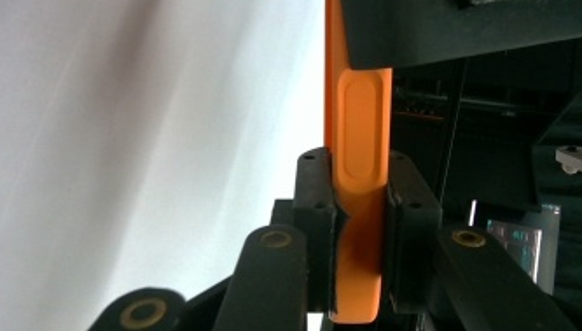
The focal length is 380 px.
> Order pixel (37, 202) and pixel (173, 27) by distance to the camera: which is closest?
a: pixel (173, 27)
b: pixel (37, 202)
b
> If I drew a straight line from pixel (9, 198) to pixel (53, 41), how long would it be?
a: 2 cm
b: 5 cm
b
> Say the depth of pixel (9, 198).
a: 11 cm
b: 5 cm
a
> Which one is closer up, pixel (285, 237) or pixel (519, 109)?
a: pixel (285, 237)
b: pixel (519, 109)
a
> How far away does pixel (53, 41) sit from the point where this was shot?
a: 20 cm
b: 35 cm
c: 11 cm
d: 62 cm
c
> what depth is pixel (367, 221) at
a: 9 cm
b: 6 cm
c: 12 cm
a
> Pixel (285, 237) to pixel (367, 221), how far? No need to be exact.
2 cm
